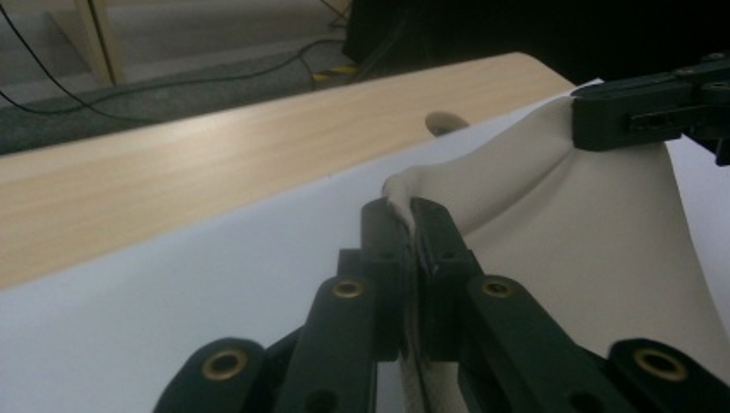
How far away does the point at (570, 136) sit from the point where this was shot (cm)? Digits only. 17.5
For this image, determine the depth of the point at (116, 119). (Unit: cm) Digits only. 110.9
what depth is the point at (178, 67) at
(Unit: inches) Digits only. 52.6
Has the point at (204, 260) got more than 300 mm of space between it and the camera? No
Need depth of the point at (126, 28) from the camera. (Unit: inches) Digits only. 55.2
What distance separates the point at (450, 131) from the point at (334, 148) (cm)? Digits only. 11.6
